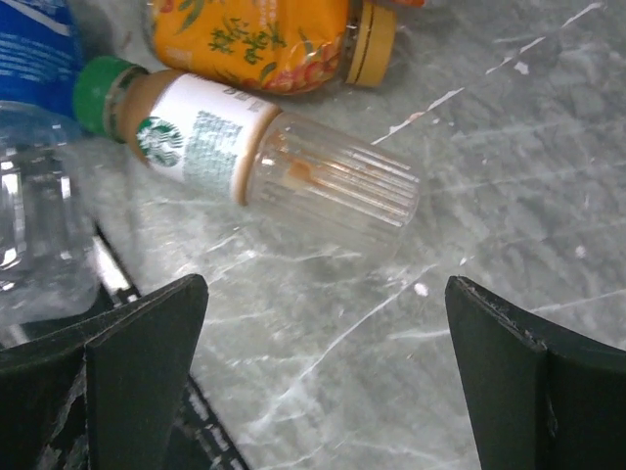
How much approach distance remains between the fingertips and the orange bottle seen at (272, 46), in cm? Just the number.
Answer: 11.4
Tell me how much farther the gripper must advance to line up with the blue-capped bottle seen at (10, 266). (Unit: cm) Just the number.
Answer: 2.9
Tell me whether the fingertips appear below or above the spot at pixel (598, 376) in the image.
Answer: above
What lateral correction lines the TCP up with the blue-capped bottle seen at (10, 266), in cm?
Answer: 14.6 left
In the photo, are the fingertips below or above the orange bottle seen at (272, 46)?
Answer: below
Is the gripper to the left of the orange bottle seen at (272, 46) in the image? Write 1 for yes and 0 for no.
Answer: 0
